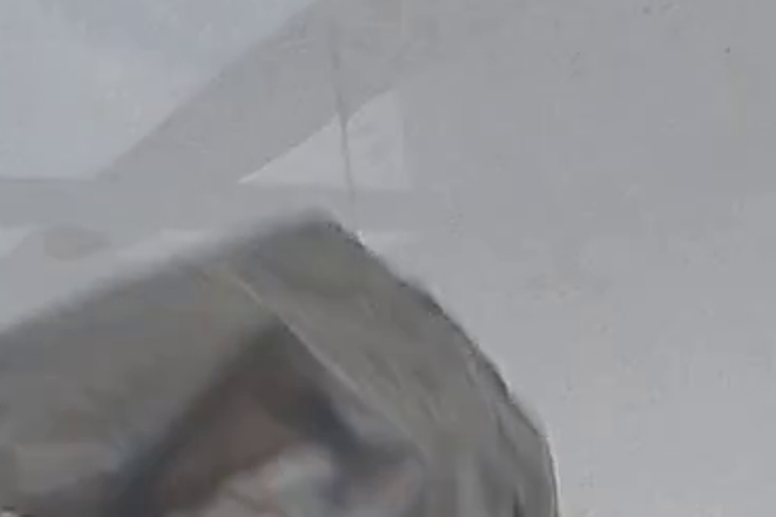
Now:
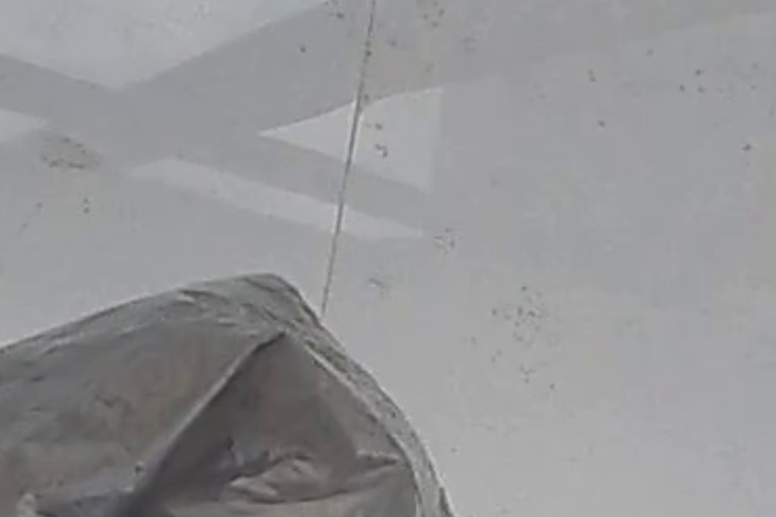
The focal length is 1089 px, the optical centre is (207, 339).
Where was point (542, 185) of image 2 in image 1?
[539, 147]
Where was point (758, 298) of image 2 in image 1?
out of view
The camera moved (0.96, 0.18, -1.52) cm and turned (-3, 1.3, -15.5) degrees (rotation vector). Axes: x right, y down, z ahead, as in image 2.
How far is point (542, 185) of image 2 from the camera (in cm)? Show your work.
Same point in image 1: (539, 147)
Lens distortion: too large to triangulate
Depth by eye ~ 70.7 cm
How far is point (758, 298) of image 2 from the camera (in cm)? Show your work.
Same point in image 1: out of view, so can't triangulate
Depth by eye ~ 82.3 cm
